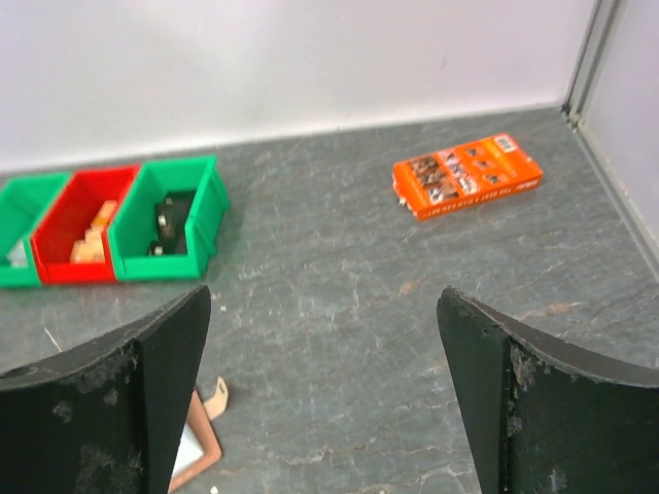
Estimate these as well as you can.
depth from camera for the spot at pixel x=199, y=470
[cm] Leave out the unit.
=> 38.9
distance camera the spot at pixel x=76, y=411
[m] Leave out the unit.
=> 0.071
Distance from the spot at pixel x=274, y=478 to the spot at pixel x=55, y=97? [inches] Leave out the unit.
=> 29.2
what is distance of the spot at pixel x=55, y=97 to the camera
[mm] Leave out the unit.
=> 719
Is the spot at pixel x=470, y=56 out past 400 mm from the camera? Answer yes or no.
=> Yes.
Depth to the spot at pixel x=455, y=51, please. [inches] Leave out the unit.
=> 24.7
